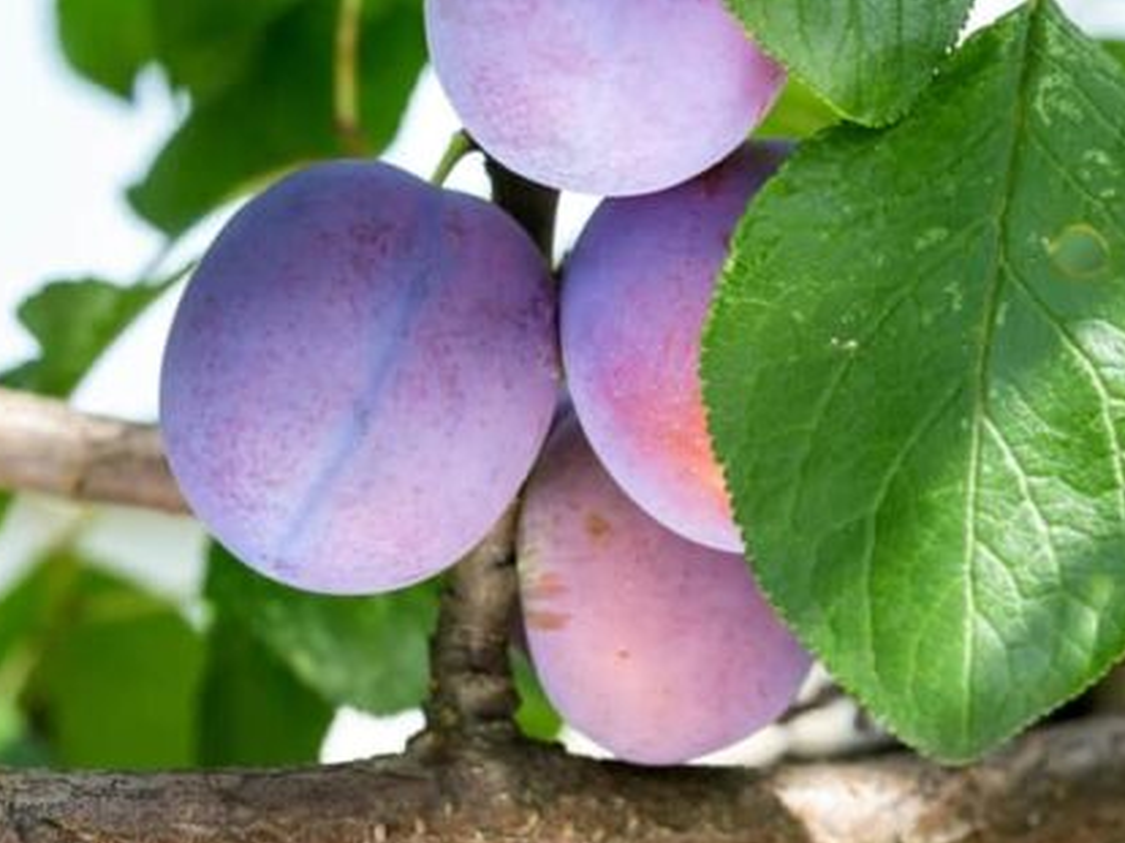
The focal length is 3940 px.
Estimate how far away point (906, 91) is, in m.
0.426
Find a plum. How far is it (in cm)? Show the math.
Pixel: (357, 376)
Edges: (281, 577), (433, 191)
Size in pixels = sqrt((433 - 281)^2 + (577 - 191)^2) = 415 px
Real size: about 4.7 cm
Depth = focal length * real size / size in pixels = 3940 * 4.7 / 415 = 44.6 cm
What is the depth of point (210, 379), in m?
0.447
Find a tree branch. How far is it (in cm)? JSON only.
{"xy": [311, 828], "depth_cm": 44.9}
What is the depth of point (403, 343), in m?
0.444
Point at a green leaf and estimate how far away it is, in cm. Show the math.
Pixel: (982, 387)
Edges: (927, 751), (1042, 6)
Size in pixels = sqrt((1042 - 927)^2 + (751 - 6)^2) = 754 px
Real size: about 8.0 cm
Depth = focal length * real size / size in pixels = 3940 * 8.0 / 754 = 41.8 cm
